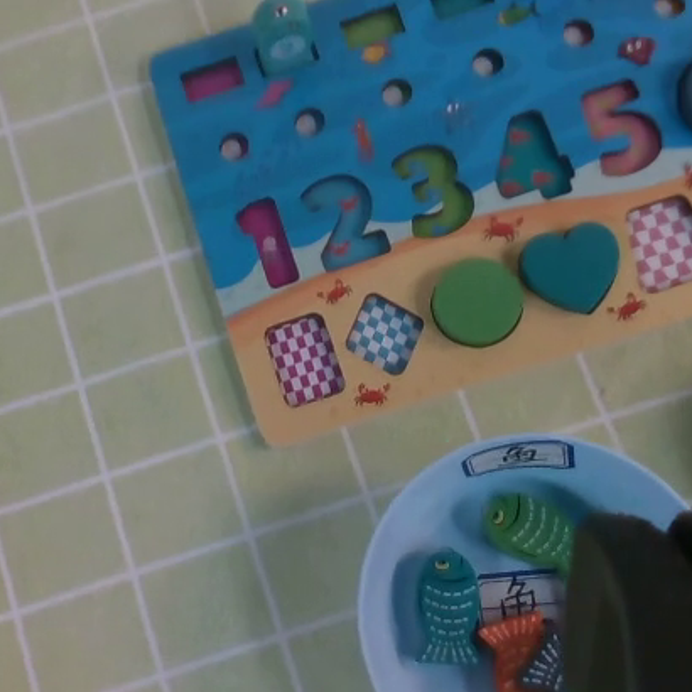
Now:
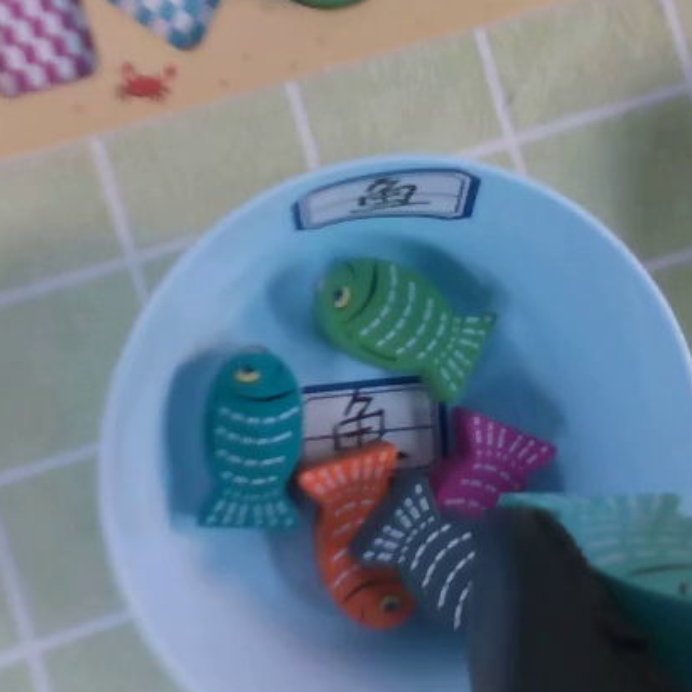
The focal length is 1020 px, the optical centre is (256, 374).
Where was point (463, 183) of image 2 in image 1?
[563, 448]
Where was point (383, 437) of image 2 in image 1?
[535, 609]
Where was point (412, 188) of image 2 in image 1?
[534, 451]
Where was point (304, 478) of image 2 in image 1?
[482, 632]
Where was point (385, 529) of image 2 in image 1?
[535, 663]
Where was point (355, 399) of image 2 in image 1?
[513, 583]
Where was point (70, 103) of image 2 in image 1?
[329, 408]
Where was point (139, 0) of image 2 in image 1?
[366, 348]
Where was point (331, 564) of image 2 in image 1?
[504, 690]
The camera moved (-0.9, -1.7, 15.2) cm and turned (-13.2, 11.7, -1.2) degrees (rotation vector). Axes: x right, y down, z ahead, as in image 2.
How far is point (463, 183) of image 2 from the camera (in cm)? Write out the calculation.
In image 1: (563, 448)
Lens distortion: small
With the camera's turn undone = (563, 448) rotated by (13.2, -11.7, 1.2) degrees = (348, 217)
Shift in x = 348 - 463 = -115 px
Pixels from centre = 348 - 256 = 92 px
Depth = (focal length * move right - pixels from centre * move ahead) / shift = (1020 * (-0.9) - 92 * 15.2) / (-115) = (-918 - 1398.4) / (-115) = -2316.4 / (-115) = 20.1 cm
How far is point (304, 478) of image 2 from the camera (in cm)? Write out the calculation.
In image 1: (482, 632)
Lens distortion: small
With the camera's turn undone = (482, 632) rotated by (13.2, -11.7, 1.2) degrees = (263, 390)
Shift in y = 390 - 478 = -88 px
Pixels from centre = 390 - 374 = 16 px
Depth = (focal length * move down - pixels from centre * move ahead) / shift = (1020 * (-1.7) - 16 * 15.2) / (-88) = (-1734 - 243.2) / (-88) = -1977.2 / (-88) = 22.5 cm
